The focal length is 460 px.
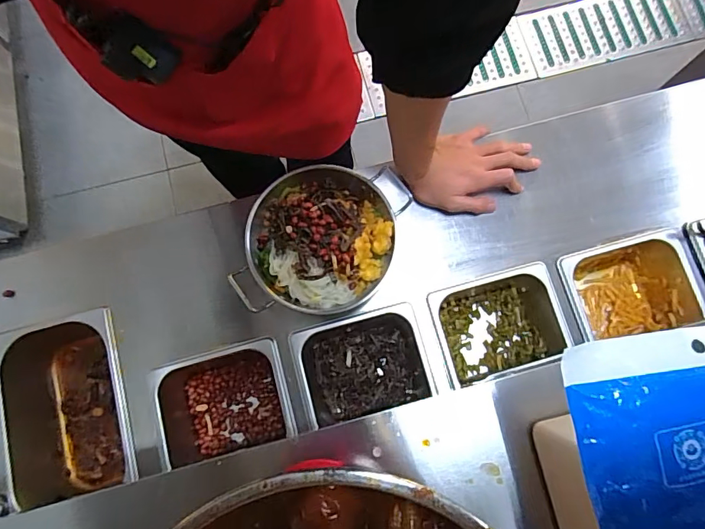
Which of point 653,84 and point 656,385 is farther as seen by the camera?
point 653,84

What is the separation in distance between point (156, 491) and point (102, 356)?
8.52 inches

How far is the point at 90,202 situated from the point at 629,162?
57.20 inches

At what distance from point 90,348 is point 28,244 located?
34.62 inches

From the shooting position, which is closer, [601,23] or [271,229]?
[271,229]

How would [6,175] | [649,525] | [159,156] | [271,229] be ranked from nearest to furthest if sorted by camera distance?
[649,525], [271,229], [6,175], [159,156]

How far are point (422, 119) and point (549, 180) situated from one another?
0.246m

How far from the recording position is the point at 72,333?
734 mm

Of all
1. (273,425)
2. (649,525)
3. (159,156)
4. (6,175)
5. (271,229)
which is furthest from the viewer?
(159,156)

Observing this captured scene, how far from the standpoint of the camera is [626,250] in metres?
0.679

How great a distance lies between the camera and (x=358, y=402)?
2.193ft

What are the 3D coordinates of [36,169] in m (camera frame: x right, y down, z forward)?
(-0.974, -0.294, 1.431)

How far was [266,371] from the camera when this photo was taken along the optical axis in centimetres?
67.9

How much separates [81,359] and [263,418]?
0.949 ft

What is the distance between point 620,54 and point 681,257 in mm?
1225

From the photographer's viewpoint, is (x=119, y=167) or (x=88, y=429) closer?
(x=88, y=429)

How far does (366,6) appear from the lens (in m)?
0.407

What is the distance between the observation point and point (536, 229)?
640 millimetres

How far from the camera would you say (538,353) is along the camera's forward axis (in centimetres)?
66.1

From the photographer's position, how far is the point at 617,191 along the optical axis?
64.5 cm

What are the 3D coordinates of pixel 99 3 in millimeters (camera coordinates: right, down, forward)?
(-275, -284, 498)

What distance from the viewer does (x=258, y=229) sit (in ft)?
1.944

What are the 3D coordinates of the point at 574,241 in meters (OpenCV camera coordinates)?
(0.309, -0.032, 0.633)
